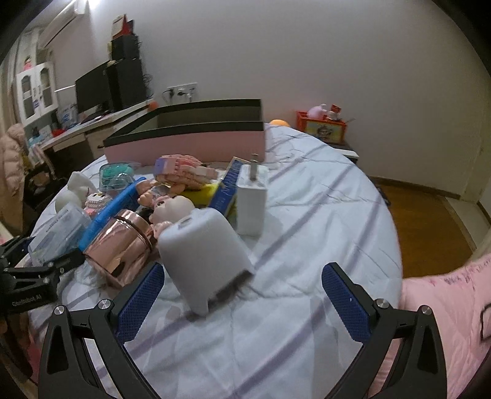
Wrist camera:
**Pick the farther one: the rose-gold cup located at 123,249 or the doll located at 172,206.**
the doll

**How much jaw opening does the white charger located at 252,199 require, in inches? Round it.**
1 inch

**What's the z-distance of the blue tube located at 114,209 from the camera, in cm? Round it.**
15 centimeters

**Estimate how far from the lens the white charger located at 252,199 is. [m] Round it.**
0.15 meters

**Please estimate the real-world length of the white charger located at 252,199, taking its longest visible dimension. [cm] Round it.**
6 centimeters

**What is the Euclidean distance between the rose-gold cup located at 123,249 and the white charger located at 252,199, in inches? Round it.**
4 inches

